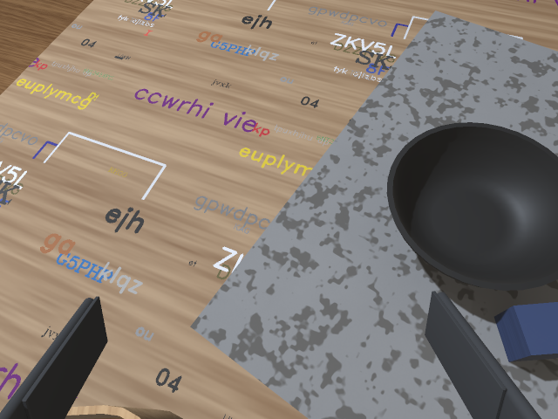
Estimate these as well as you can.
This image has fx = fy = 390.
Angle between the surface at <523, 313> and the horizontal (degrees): 0 degrees
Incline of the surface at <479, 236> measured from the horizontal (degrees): 0 degrees
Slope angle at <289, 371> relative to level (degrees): 0 degrees
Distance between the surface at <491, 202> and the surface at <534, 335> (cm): 8.0 centimeters
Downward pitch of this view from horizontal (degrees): 61 degrees
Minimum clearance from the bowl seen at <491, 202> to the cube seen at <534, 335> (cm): 0.7 centimeters
